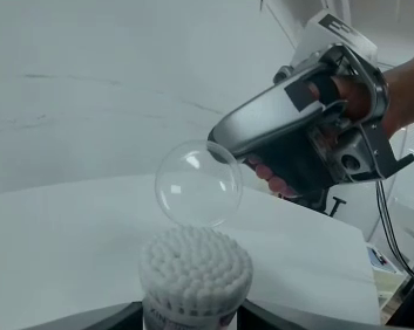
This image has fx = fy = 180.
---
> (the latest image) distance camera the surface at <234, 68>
42.9 inches
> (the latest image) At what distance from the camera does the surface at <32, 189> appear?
11.3 inches
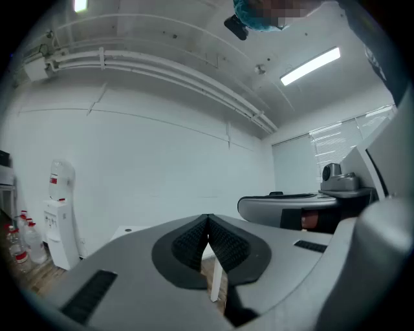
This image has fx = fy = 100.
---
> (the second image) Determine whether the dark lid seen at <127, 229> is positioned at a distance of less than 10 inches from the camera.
No
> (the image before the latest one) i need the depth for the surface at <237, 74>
44.4 inches
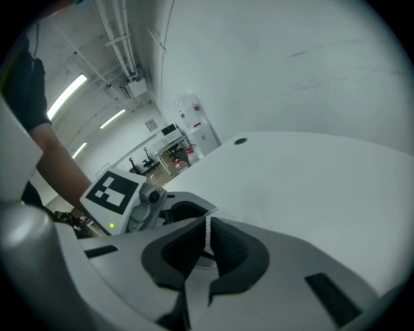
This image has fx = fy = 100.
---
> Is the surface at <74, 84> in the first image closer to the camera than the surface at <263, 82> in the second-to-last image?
Yes
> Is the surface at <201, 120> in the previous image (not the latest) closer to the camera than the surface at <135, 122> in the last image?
Yes
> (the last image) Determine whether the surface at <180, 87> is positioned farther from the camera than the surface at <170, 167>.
No
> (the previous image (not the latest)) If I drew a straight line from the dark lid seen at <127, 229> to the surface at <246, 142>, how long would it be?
99.7 inches
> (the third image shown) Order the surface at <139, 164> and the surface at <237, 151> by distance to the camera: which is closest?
The surface at <237, 151>
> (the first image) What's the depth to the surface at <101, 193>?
13.3 inches
